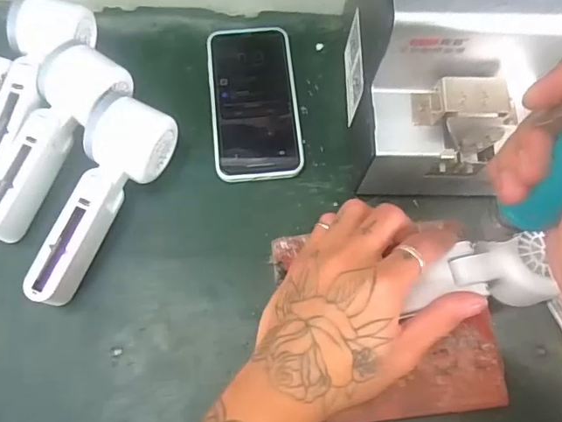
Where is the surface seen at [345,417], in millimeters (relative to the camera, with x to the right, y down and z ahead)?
(42, 133, 322)

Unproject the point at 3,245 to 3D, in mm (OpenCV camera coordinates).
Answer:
(-221, 28, 391)

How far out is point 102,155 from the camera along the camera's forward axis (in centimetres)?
37.9

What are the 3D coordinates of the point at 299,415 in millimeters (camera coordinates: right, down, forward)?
(10, 116, 284)

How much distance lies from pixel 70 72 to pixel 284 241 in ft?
0.72

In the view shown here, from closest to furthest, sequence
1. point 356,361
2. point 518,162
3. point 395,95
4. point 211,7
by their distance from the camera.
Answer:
point 518,162, point 356,361, point 395,95, point 211,7

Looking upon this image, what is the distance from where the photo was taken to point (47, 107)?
395mm

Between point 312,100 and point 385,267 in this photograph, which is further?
point 312,100

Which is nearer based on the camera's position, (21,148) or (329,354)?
(329,354)

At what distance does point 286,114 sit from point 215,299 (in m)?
0.17

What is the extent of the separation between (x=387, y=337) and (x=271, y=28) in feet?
1.01

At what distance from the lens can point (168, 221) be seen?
39.9 cm

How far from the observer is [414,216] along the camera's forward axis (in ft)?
1.37

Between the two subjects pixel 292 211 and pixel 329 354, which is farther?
pixel 292 211

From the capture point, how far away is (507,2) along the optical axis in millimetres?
315

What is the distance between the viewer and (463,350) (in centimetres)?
34.4

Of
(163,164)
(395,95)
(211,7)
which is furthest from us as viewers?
(211,7)

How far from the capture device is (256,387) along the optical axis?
0.29 metres

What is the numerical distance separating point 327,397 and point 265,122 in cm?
23.6

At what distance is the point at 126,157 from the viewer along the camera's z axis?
38.3cm

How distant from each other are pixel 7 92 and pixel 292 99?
231 mm

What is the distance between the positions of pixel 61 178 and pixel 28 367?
14.9 cm

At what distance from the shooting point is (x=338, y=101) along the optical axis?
0.45m
